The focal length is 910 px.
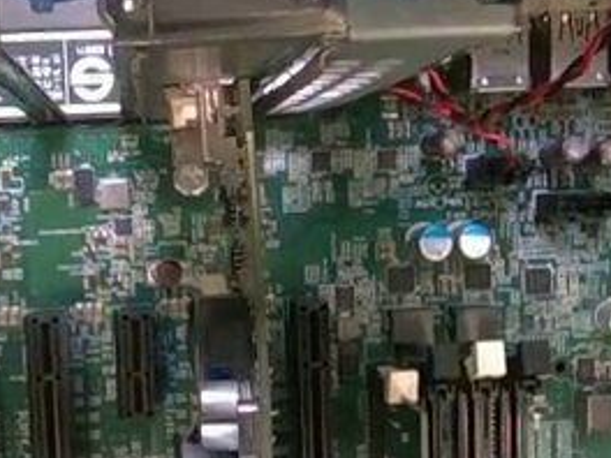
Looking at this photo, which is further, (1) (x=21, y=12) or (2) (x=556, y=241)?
(2) (x=556, y=241)

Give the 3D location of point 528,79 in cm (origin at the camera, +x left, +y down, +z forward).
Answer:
(-4.8, -3.3, 21.2)

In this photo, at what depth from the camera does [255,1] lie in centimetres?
10.7

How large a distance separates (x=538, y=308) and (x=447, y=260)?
25 millimetres

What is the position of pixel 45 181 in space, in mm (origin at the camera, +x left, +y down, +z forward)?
(61, -11, 207)

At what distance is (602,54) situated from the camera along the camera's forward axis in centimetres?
21.5

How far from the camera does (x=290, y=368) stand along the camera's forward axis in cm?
21.6

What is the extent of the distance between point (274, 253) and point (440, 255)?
3.8 cm

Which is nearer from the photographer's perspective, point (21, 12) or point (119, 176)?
point (21, 12)

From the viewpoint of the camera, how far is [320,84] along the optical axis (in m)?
0.148

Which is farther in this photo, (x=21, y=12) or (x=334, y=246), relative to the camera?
(x=334, y=246)

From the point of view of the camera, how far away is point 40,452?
8.18 inches

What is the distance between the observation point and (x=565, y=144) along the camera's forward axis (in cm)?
22.2

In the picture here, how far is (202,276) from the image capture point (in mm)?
214

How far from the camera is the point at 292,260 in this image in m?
0.219

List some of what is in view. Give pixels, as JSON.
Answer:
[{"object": "gpu", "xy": [218, 452]}]

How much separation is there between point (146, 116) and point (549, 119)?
0.309 ft
